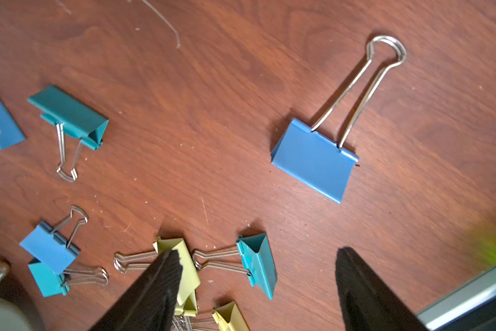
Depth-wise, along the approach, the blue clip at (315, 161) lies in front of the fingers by 6.3 centimeters.
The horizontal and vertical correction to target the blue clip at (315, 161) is 3.5 centimeters to the right and 0.6 centimeters up.
